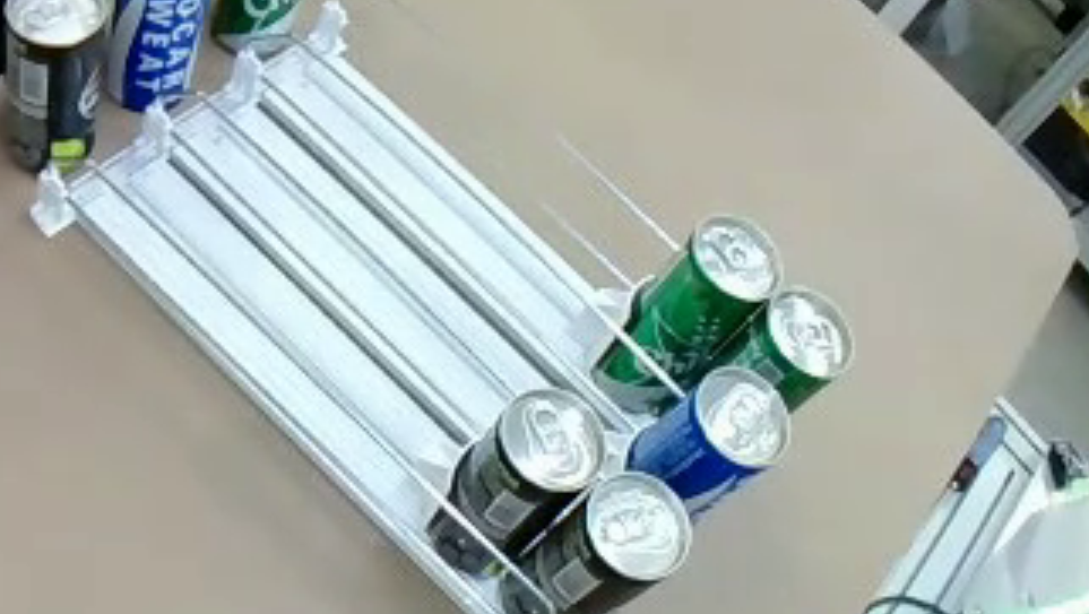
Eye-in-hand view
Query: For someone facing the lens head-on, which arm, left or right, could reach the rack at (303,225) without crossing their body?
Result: right
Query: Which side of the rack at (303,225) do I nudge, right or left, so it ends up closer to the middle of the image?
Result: left
